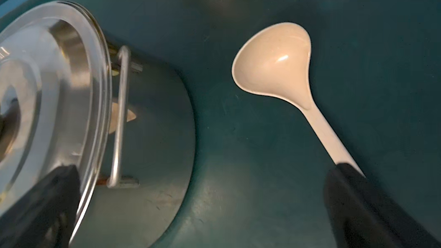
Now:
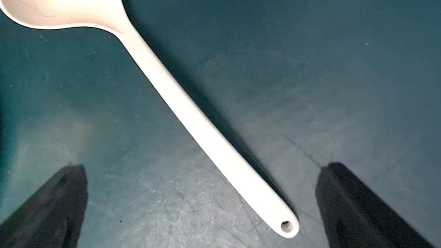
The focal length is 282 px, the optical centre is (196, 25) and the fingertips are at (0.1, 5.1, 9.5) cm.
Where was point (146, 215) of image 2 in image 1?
out of view
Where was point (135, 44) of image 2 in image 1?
[317, 120]
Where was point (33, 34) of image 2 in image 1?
[232, 93]
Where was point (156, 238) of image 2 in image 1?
out of view
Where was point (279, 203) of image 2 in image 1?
out of view
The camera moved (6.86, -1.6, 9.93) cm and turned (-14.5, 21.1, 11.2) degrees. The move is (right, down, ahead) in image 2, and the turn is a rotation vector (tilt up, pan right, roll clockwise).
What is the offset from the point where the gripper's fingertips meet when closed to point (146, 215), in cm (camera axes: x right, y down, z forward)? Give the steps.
Match in image 1: out of view, so can't triangulate
Depth ≈ 22.7 cm
Right of the camera ≈ -4.0 cm
Down from the camera ≈ 14.3 cm
Offset = (right, down, depth) - fingertips = (-4.0, 14.3, 22.7) - (0.1, 5.1, 9.5) = (-4.1, 9.2, 13.2) cm
Between the fingers? no
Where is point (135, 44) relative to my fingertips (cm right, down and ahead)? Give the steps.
Match in image 1: (317, 120)
Lens distortion: small
Without the rotation = (317, 120) rotated by (14.5, -21.1, -11.2) degrees = (211, 28)
Disparity in x = 211 - 135 = 76 px
Pixels from centre = 211 - 196 = 15 px
Depth = (focal length * move right - pixels from centre * move ahead) / disparity = (282 * 6.86 - 15 * 9.93) / 76 = (1934.52 - 148.95) / 76 = 1785.57 / 76 = 23.5 cm
Right of the camera = (x - centre x) * depth / focal length = (135 - 196) * 23.5 / 282 = -5.1 cm
Down from the camera = (y - centre y) * depth / focal length = (44 - 25) * 23.5 / 282 = 1.6 cm
Offset = (right, down, depth) - fingertips = (-5.1, 1.6, 23.5) - (0.1, 5.1, 9.5) = (-5.2, -3.5, 14.0) cm
Between the fingers? no
